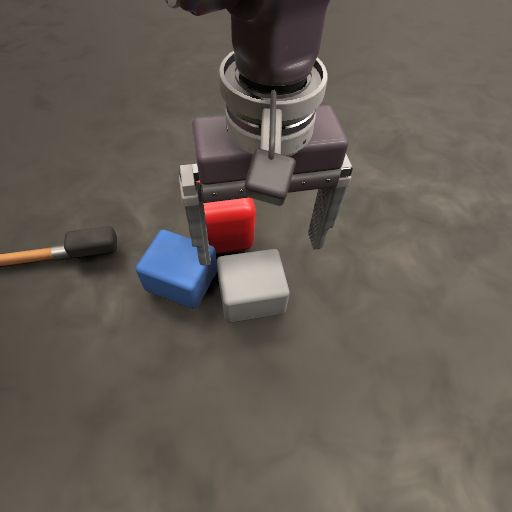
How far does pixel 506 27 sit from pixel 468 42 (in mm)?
131

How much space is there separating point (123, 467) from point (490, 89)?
2.849ft

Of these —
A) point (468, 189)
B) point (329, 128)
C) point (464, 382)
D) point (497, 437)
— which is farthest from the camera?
point (468, 189)

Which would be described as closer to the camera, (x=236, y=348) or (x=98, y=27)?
(x=236, y=348)

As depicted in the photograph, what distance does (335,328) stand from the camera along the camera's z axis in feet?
1.53

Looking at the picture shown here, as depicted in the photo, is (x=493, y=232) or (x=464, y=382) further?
(x=493, y=232)

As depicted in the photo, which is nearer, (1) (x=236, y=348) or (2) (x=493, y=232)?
(1) (x=236, y=348)

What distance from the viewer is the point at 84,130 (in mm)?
649

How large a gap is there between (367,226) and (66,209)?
0.43 meters

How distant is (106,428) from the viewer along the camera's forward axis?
0.40 metres

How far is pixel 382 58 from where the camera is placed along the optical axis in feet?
2.62

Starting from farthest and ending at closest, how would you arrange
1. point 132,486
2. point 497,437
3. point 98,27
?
point 98,27, point 497,437, point 132,486

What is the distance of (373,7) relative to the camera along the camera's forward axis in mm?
922

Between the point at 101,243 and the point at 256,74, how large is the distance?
1.085 feet

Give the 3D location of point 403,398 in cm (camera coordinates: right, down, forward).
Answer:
(16.0, 15.5, 42.2)

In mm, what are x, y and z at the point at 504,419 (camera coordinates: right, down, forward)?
(264, 174, 413)

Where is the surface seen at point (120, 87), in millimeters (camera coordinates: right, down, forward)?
(-251, -312, 718)

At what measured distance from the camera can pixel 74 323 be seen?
1.506ft

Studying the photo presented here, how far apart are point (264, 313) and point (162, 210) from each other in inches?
8.71

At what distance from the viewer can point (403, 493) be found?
0.37m

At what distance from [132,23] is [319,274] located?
72.4 cm

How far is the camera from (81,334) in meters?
0.45

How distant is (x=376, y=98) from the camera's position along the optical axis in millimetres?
722
